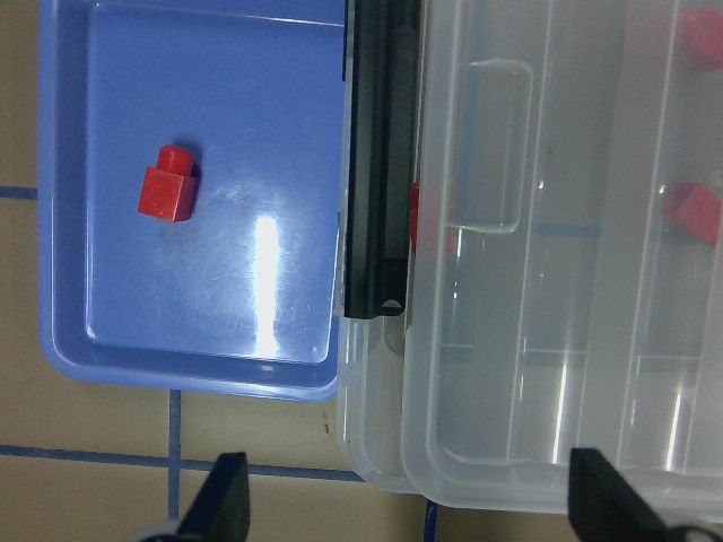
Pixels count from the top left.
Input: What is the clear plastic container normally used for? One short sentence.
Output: It is normally used for storing things.
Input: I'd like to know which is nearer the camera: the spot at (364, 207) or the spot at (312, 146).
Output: The spot at (364, 207) is nearer.
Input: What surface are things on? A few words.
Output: A beige surface with blue lines
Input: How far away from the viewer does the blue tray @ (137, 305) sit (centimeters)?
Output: 45.6 cm from the camera.
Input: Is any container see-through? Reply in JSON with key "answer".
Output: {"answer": "yes"}
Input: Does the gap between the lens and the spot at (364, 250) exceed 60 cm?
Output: nope
